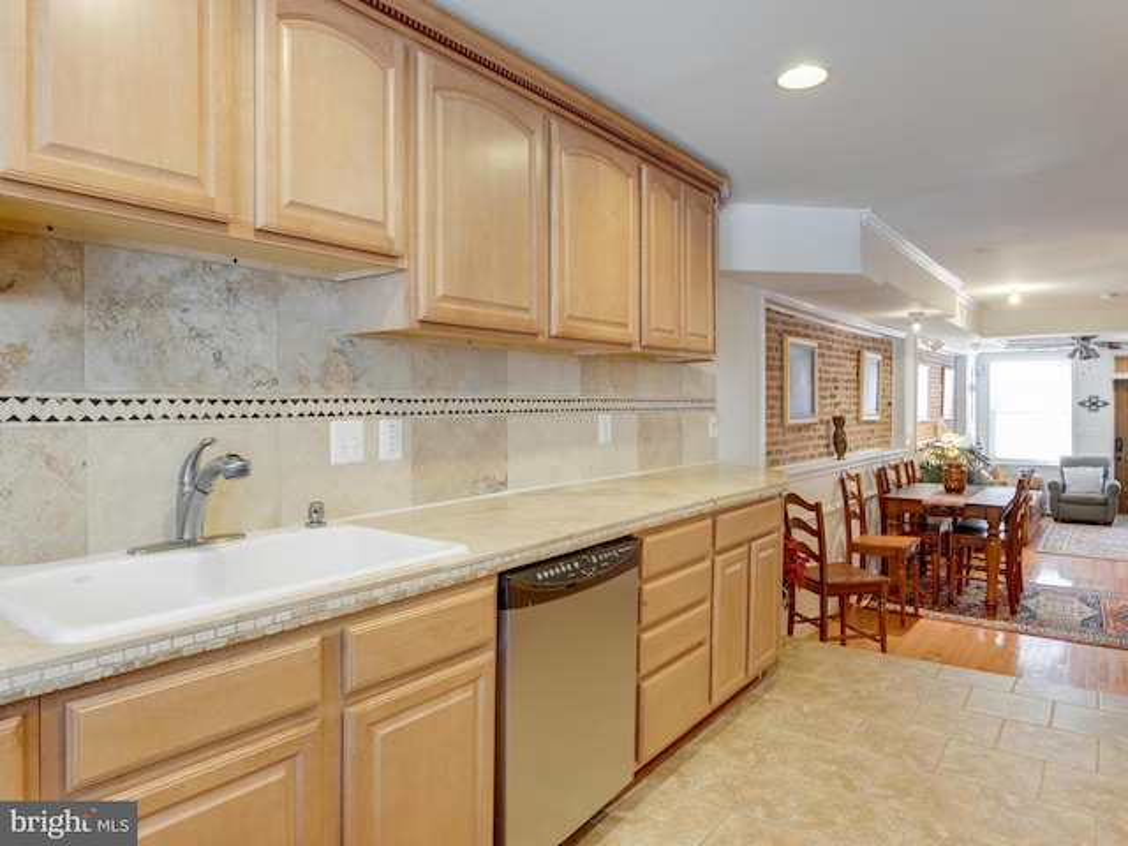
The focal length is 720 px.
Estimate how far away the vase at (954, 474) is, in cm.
603.1
